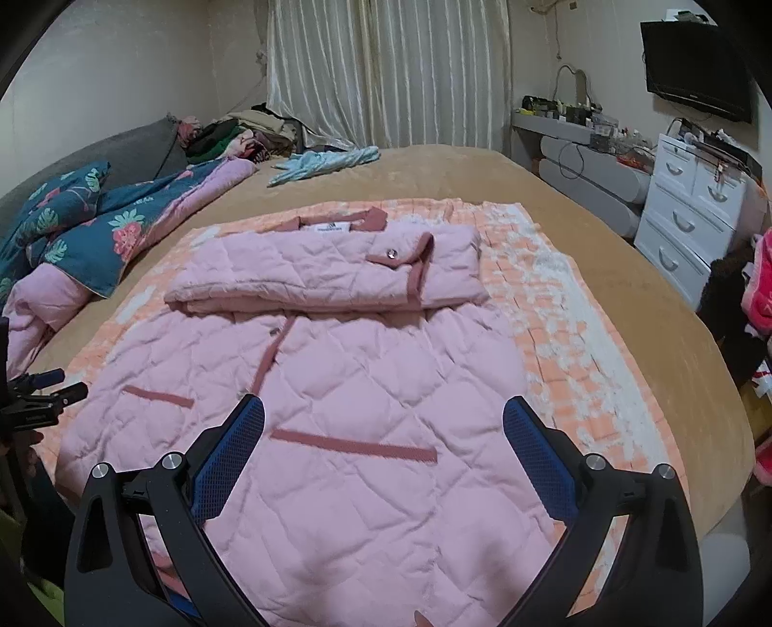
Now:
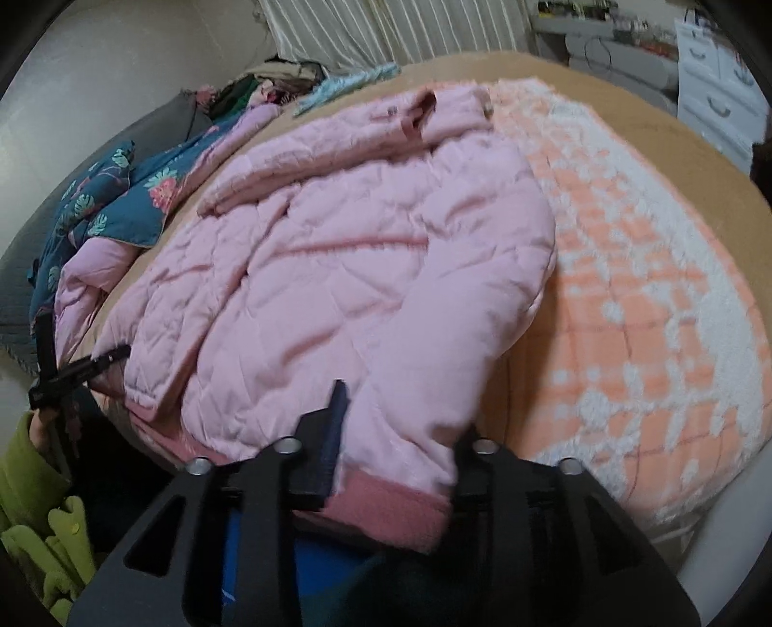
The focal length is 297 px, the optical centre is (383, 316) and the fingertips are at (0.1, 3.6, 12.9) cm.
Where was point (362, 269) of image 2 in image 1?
[380, 484]
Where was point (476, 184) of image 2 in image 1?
[484, 402]
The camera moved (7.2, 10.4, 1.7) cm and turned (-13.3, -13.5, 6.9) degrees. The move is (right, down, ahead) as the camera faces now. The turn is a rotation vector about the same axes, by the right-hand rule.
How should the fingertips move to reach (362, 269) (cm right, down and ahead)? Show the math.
Match in image 1: (380, 484)
Lens distortion: too large to triangulate
Depth by eye ~ 19.6 cm
Right of the camera = (x - centre x) * depth / focal length = (362 - 383) * 19.6 / 297 = -1.4 cm
Down from the camera = (y - centre y) * depth / focal length = (269 - 316) * 19.6 / 297 = -3.1 cm
From the fingertips = (right, down, depth) - fingertips = (-1.4, -3.1, 19.6) - (0.1, 3.6, 12.9) = (-1.5, -6.7, 6.7) cm
Would closing now pinch that exact spot? no
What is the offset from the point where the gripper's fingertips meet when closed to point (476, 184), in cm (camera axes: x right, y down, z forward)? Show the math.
Match in image 1: (484, 402)
Lens distortion: too large to triangulate
Depth by eye ~ 19.5 cm
Right of the camera ~ 6.8 cm
Down from the camera ~ -9.7 cm
From the fingertips = (right, down, depth) - fingertips = (6.8, -9.7, 19.5) - (0.1, 3.6, 12.9) = (6.7, -13.3, 6.6) cm
Would closing now pinch that exact spot? no
